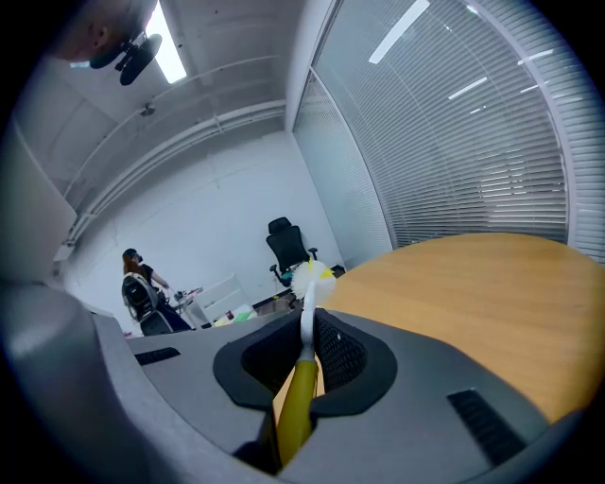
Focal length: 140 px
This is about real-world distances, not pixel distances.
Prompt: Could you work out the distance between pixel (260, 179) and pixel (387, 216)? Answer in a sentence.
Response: I'd say 1.86 meters.

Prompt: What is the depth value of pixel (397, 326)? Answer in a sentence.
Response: I'd estimate 0.28 meters.

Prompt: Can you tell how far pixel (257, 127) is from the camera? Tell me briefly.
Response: Roughly 2.00 meters.

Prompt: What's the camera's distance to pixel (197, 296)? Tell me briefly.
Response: Roughly 0.87 meters from the viewpoint.

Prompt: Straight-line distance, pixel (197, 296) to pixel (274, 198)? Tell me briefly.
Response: Straight line: 1.66 meters.

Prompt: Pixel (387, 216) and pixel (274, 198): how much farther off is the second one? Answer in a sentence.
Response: It's 1.10 meters farther away.

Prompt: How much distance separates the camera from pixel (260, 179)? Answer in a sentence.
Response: It's 2.05 meters away.

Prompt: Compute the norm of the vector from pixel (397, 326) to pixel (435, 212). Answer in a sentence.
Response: I get 0.71 meters.

